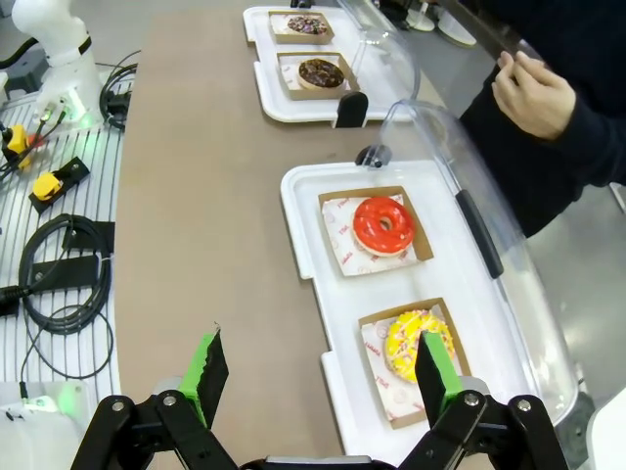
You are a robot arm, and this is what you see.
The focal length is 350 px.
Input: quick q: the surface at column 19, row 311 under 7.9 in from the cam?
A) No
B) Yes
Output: A
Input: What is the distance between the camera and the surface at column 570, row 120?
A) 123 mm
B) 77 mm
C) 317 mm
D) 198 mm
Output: C
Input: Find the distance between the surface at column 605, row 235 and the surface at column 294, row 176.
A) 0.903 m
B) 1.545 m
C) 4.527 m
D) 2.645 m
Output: D
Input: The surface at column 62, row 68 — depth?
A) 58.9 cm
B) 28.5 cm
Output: A
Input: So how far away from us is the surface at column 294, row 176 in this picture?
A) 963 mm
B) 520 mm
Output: B
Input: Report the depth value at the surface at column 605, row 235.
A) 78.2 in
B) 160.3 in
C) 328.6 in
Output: A
